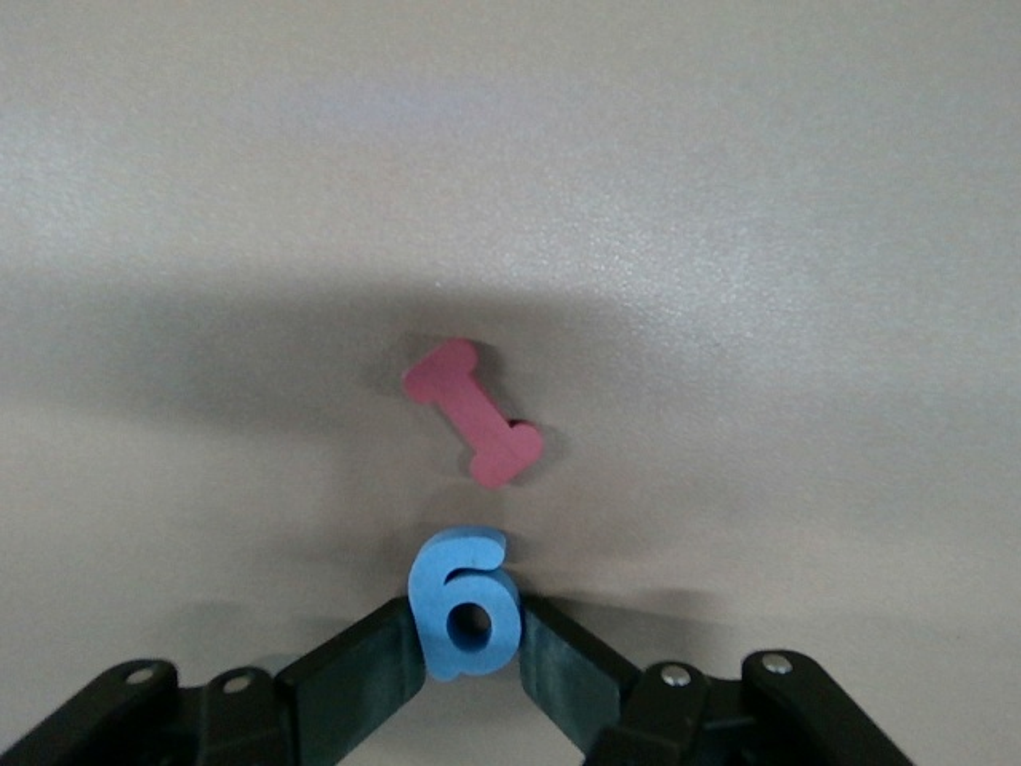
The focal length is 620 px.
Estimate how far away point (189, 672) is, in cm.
14.5
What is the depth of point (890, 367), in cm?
13.7
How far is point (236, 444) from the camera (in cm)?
13.9
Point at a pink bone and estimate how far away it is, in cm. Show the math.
Location: (474, 414)
Edge pixels: (428, 352), (520, 473)
Size in the image = sqrt((520 - 428)**2 + (473 - 352)**2) = 152 px
Physical size ~ 3.2 cm
Depth = focal length * physical size / size in the image = 620 * 3.2 / 152 = 13.1 cm
